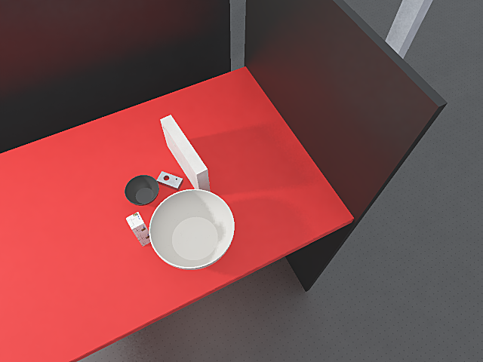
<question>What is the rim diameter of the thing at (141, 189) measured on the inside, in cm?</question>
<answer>~9 centimetres</answer>
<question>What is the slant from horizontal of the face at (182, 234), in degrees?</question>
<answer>~0°</answer>
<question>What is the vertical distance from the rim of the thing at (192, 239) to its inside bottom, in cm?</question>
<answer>~8 centimetres</answer>
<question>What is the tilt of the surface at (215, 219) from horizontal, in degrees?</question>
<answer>~47°</answer>
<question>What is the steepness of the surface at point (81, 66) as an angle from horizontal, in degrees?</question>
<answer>~90°</answer>
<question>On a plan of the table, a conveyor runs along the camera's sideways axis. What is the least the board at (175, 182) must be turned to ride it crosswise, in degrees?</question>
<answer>~70°</answer>
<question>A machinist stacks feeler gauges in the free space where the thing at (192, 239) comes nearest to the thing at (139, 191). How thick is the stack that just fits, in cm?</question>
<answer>~6 centimetres</answer>
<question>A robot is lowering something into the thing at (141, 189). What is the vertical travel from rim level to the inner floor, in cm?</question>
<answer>~4 centimetres</answer>
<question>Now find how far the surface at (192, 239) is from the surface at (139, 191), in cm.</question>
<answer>~22 centimetres</answer>
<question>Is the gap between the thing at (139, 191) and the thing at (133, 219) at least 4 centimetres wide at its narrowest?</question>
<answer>yes</answer>
